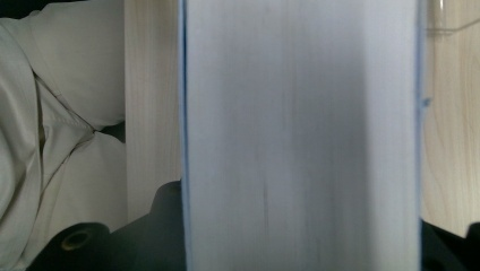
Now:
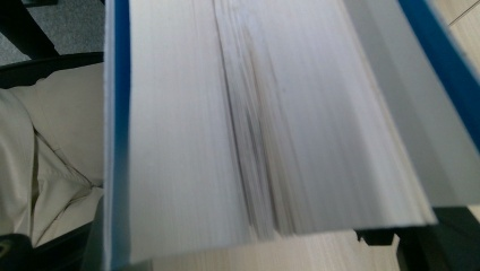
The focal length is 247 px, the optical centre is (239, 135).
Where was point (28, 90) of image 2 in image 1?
[21, 26]
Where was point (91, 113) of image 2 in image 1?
[92, 60]
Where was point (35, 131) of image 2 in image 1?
[35, 75]
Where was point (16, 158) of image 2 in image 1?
[19, 103]
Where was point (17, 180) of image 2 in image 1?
[23, 124]
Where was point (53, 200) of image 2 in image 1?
[59, 146]
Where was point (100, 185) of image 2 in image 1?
[101, 130]
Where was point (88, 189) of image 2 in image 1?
[91, 133]
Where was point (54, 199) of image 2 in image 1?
[60, 144]
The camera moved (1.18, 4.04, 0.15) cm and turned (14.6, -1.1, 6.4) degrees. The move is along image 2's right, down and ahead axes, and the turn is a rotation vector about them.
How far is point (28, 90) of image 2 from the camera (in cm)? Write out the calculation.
Same point in image 1: (21, 26)
Lens distortion: small
Without the rotation = (21, 26) rotated by (-14.6, 1.1, -6.4) degrees = (36, 118)
Shift in y = 118 − 90 = 28 px
Pixels from centre = 118 − 135 = -17 px
Depth = (focal length × move down − pixels from centre × move ahead) / shift = (247 × 4.04 − (-17) × 0.15) / 28 = (997.88 − (-2.55)) / 28 = 1000.43 / 28 = 35.7 cm
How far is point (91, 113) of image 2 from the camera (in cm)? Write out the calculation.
Same point in image 1: (92, 60)
Lens distortion: small
Without the rotation = (92, 60) rotated by (-14.6, 1.1, -6.4) degrees = (100, 141)
Shift in y = 141 − 113 = 28 px
Pixels from centre = 141 − 135 = 6 px
Depth = (focal length × move down − pixels from centre × move ahead) / shift = (247 × 4.04 − 6 × 0.15) / 28 = (997.88 − 0.9) / 28 = 996.98 / 28 = 35.6 cm
